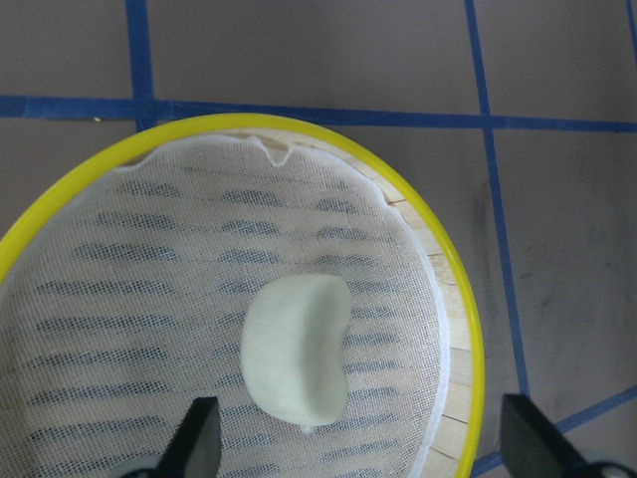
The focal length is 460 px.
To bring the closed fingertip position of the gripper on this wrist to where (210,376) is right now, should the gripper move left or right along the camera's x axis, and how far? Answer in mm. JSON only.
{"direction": "left", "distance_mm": 63}

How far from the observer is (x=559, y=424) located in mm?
351

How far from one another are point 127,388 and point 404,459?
14.9cm

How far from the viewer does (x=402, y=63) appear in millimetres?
308

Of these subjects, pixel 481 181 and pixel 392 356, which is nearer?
pixel 392 356

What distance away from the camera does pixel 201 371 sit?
21.0 centimetres

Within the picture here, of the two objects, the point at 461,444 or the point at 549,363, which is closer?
the point at 461,444

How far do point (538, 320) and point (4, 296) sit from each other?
13.29 inches

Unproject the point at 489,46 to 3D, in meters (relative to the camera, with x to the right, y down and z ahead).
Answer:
(0.127, -0.147, 0.352)

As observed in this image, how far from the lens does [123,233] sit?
0.20 metres

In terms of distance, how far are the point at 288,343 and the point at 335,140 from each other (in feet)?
0.32

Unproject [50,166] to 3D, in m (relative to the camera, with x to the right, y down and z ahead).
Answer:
(-0.121, -0.032, 0.204)

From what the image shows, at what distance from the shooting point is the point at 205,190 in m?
0.21

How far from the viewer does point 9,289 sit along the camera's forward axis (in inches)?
6.64

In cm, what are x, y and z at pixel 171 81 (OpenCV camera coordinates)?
(-7.7, -8.0, 23.4)

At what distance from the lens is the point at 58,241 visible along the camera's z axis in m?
0.18

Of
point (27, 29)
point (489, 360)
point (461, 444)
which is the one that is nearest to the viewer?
point (27, 29)

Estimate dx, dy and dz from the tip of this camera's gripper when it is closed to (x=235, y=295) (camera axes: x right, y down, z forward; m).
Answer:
(-0.054, -0.031, 0.060)

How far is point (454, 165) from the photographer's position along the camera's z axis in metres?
0.32

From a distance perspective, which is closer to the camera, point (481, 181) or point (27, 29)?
point (27, 29)

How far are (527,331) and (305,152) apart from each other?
227 mm

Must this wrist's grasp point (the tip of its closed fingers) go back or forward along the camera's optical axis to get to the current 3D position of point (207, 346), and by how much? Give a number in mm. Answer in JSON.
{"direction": "forward", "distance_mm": 52}

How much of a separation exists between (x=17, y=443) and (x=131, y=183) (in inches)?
4.30

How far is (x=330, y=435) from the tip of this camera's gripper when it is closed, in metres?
0.09

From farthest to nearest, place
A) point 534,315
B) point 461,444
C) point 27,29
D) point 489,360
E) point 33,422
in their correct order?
point 534,315
point 489,360
point 461,444
point 27,29
point 33,422

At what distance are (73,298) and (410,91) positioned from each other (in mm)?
237

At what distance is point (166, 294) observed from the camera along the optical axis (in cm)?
20.5
